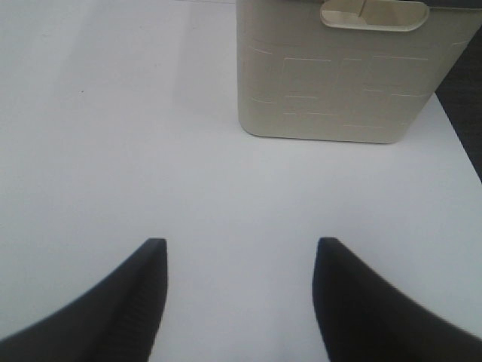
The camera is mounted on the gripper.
The beige bin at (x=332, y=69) appears at a camera distance of 35.9 centimeters.
The left-right offset of the beige bin with respect to the end effector is 9.2 centimeters right.
The up/down move of the end effector in its own frame that lines it up with the beige bin is 3.1 centimeters up.
